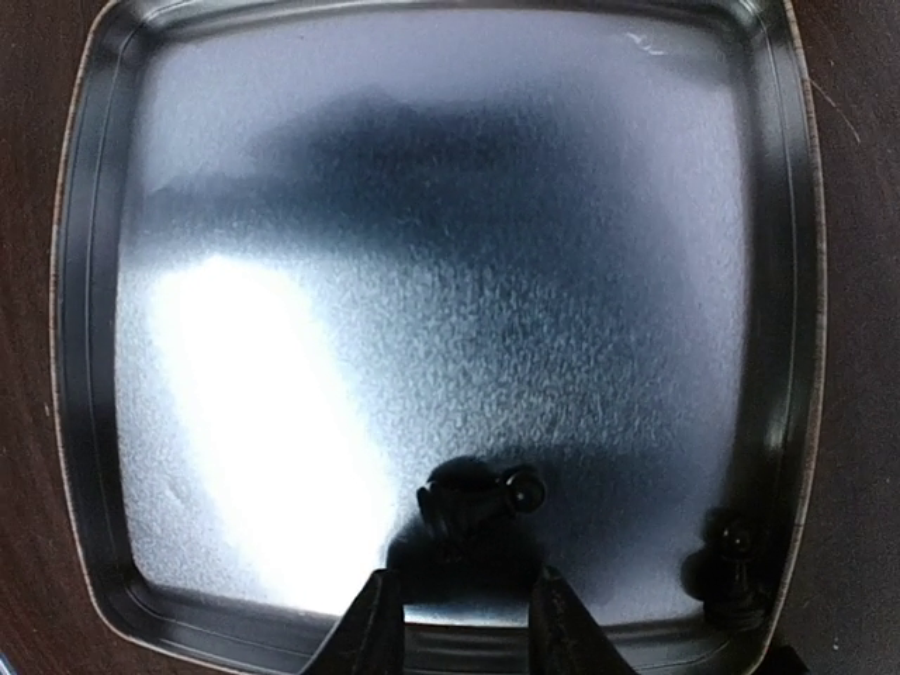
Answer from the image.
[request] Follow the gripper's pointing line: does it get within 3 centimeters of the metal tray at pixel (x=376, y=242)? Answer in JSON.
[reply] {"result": false}
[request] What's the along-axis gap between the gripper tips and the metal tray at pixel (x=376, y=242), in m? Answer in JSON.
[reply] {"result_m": 0.029}
